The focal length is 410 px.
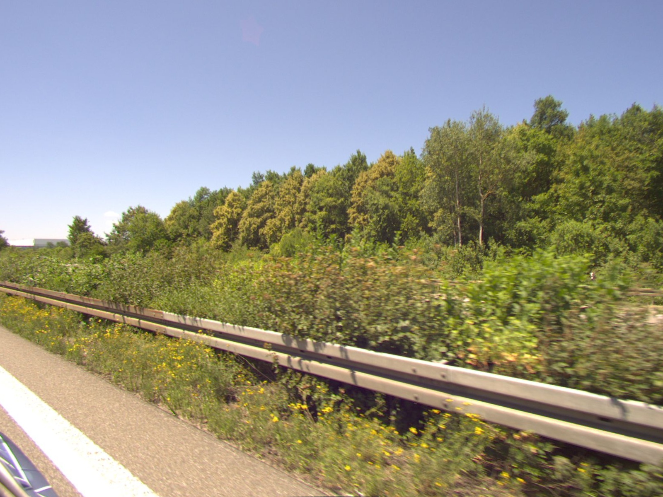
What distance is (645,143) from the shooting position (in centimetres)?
3261

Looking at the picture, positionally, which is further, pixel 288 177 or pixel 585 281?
pixel 288 177

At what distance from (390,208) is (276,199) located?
77.9ft

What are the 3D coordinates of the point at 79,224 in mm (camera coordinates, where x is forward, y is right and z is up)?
(76603, -46239, 4341)

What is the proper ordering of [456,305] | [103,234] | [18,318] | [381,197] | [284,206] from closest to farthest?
[456,305] → [18,318] → [381,197] → [284,206] → [103,234]

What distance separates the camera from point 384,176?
144ft

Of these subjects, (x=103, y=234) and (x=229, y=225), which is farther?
(x=103, y=234)

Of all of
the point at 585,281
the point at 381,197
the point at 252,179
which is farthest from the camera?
the point at 252,179

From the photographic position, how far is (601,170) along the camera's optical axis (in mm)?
25109

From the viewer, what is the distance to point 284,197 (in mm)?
54386

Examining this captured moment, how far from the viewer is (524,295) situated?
122 inches

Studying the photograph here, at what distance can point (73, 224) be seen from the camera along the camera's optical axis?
7612 centimetres

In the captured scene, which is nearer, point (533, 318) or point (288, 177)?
point (533, 318)

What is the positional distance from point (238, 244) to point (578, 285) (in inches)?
2316

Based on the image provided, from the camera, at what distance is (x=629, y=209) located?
24.6 metres

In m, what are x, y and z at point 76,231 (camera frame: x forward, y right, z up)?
(76.81, -47.02, 3.08)

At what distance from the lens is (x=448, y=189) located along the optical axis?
27335 mm

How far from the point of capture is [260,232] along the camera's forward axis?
187 ft

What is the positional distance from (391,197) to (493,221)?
10429 mm

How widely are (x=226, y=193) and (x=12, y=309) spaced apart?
225 feet

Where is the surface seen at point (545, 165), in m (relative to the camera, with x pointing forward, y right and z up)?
(33.38, 17.39, 6.58)

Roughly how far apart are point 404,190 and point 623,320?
40794 mm

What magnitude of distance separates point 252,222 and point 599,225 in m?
43.3
